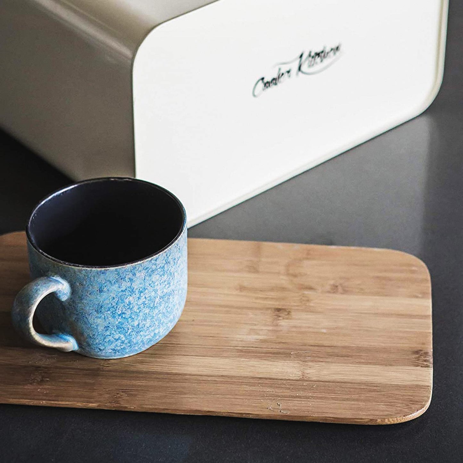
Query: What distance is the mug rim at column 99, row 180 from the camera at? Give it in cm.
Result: The depth is 67.3 cm.
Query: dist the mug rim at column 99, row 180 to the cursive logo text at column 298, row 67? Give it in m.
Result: Roughly 0.189 m.
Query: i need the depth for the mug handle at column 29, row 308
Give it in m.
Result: It's 0.601 m away.
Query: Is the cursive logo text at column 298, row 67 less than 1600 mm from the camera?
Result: Yes.
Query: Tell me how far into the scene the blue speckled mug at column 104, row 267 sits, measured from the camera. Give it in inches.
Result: The camera is 23.7 in from the blue speckled mug at column 104, row 267.
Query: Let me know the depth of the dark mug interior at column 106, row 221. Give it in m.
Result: Around 0.684 m.
